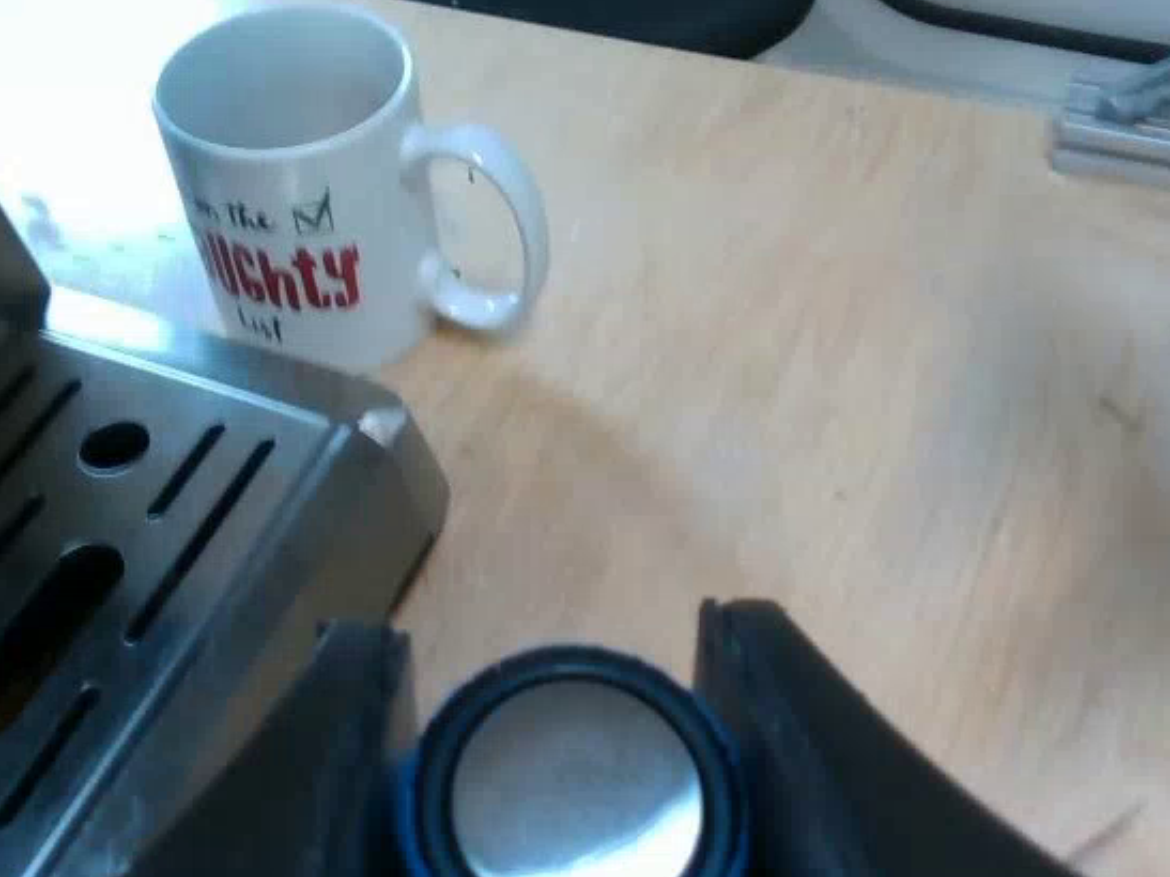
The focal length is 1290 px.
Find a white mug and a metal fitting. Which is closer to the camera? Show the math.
White mug: at (298, 176), depth ≈ 37.8 cm
Metal fitting: at (1121, 122), depth ≈ 48.7 cm
Comparison: 37.8 < 48.7
Closer: white mug
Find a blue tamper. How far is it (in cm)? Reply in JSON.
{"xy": [576, 801], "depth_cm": 9.4}
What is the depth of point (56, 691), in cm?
30.1
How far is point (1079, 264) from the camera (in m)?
0.460
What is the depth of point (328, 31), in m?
0.427
